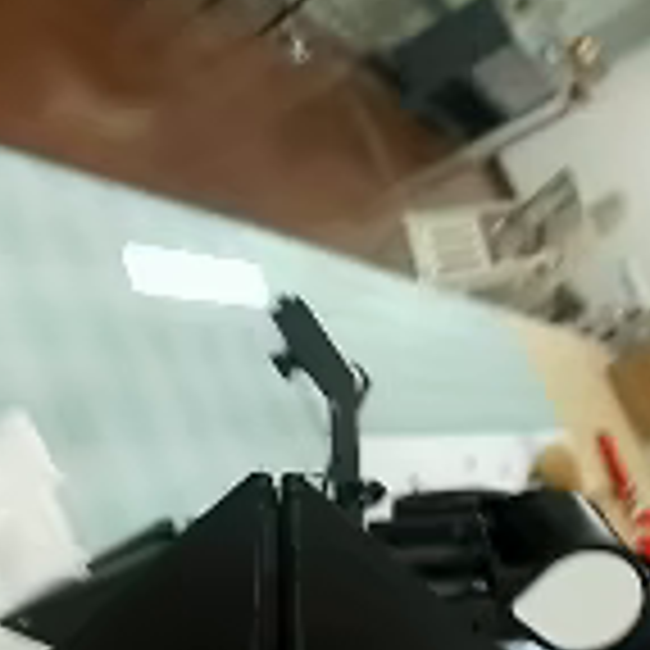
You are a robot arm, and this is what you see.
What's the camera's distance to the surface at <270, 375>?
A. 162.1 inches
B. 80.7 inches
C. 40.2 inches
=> C
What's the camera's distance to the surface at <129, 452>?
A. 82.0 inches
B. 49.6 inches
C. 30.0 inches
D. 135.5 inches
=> C
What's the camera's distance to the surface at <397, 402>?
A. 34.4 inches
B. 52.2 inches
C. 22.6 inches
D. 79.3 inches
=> B
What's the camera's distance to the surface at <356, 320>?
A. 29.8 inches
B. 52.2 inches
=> B
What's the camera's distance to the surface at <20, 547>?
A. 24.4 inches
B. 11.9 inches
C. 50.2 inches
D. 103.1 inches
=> A
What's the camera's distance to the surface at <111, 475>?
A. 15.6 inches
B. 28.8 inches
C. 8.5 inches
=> B
